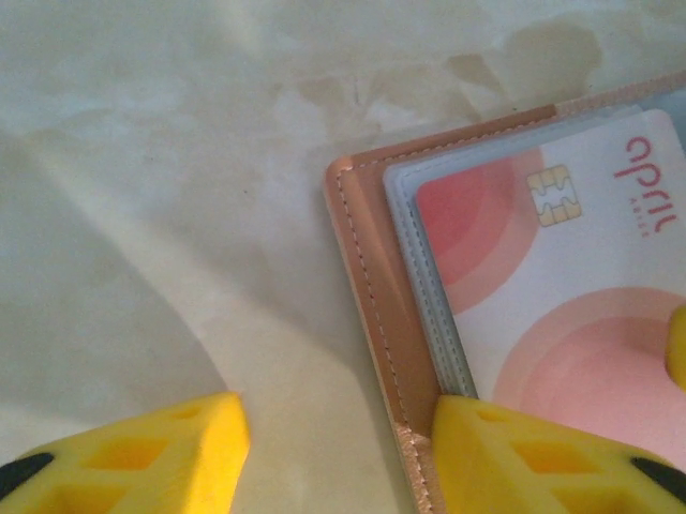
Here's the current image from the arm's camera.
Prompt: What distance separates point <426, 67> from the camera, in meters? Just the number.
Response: 0.101

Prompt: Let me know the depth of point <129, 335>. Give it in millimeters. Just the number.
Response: 92

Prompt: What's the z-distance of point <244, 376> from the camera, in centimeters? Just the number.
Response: 9.4

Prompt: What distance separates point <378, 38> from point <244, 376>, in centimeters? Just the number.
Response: 8.5

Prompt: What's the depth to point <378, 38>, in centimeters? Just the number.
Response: 10.0

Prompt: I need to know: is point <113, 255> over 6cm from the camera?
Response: yes

